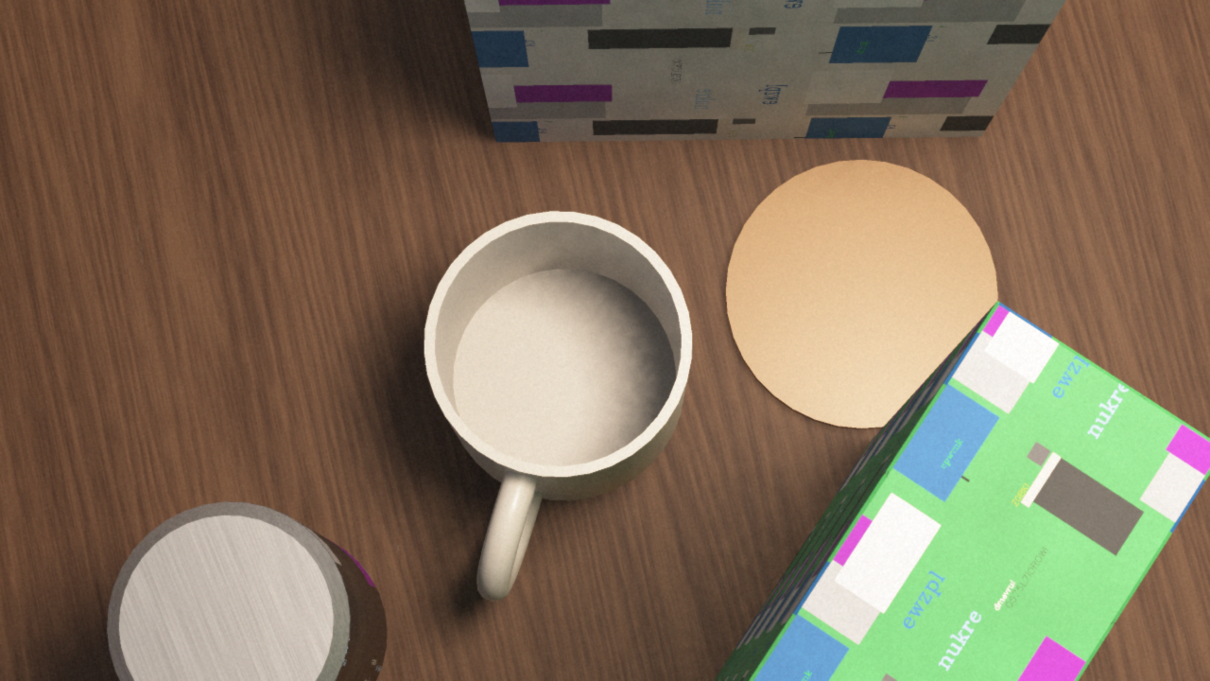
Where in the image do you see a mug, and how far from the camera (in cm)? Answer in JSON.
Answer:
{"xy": [556, 367], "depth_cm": 84.0}

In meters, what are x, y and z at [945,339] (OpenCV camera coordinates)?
(0.109, 0.000, 0.840)

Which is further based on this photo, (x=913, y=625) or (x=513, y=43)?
(x=513, y=43)

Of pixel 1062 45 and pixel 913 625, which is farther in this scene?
pixel 1062 45

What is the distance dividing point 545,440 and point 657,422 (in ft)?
0.293

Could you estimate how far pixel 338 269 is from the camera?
2.784ft

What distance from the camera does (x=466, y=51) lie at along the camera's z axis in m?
0.858

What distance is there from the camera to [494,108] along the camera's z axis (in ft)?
2.641

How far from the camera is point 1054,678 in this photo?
0.546 meters

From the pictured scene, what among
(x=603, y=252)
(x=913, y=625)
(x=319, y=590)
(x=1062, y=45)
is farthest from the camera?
(x=1062, y=45)

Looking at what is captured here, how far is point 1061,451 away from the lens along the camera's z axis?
0.552m

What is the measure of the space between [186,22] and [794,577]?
298 millimetres

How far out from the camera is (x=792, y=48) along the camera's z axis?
736 millimetres

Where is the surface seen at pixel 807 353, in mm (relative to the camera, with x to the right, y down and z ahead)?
(65, 4, 840)

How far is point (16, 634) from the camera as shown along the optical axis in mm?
833

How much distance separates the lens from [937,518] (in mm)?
551

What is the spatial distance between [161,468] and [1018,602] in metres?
0.370

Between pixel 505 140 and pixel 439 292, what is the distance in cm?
10.5
